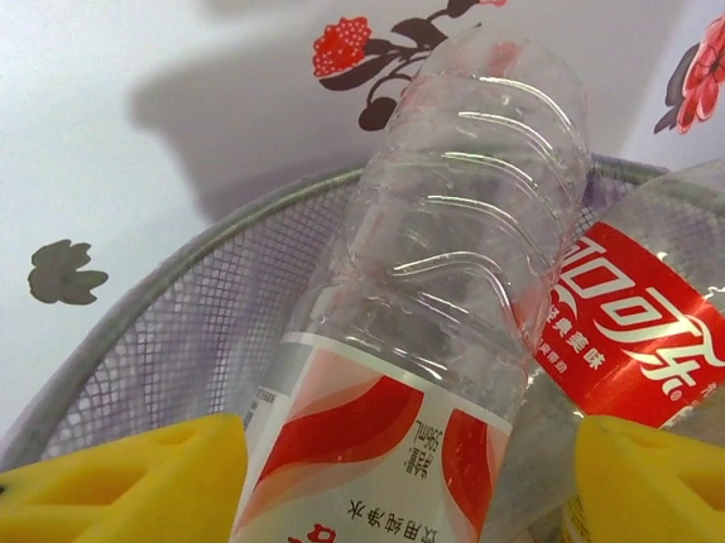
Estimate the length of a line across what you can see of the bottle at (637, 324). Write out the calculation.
Actual size: about 5.8 cm
Endpoints: (573, 245), (699, 400)
Size in pixels = sqrt((699 - 573)^2 + (400 - 245)^2) = 200 px
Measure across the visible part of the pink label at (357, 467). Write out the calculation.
Actual size: about 5.0 cm
Endpoints: (274, 445), (487, 503)
Size in pixels = sqrt((487 - 274)^2 + (503 - 445)^2) = 221 px
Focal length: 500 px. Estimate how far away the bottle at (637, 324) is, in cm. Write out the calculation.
Distance = focal length * actual size / size in pixels = 500 * 5.8 / 200 = 14.5 cm
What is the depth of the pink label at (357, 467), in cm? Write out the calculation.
Distance = focal length * actual size / size in pixels = 500 * 5.0 / 221 = 11.3 cm
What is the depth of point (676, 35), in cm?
33.8
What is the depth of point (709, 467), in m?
0.070
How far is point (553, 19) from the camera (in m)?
0.279
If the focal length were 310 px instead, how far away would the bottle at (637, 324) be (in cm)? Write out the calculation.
Distance = focal length * actual size / size in pixels = 310 * 5.8 / 200 = 9.0 cm
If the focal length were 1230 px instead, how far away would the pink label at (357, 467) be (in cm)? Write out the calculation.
Distance = focal length * actual size / size in pixels = 1230 * 5.0 / 221 = 27.8 cm
